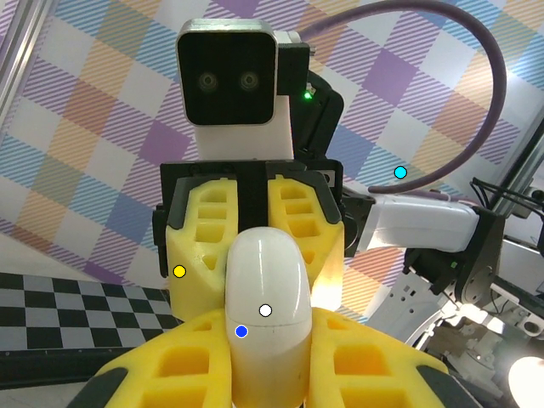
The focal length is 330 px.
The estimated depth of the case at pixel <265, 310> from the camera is 3 in.
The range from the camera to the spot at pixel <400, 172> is 29 in.
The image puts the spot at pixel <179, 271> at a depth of 4 in.
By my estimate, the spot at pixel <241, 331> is 3 in from the camera.
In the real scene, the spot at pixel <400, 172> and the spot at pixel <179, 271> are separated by 28 in, point to point.
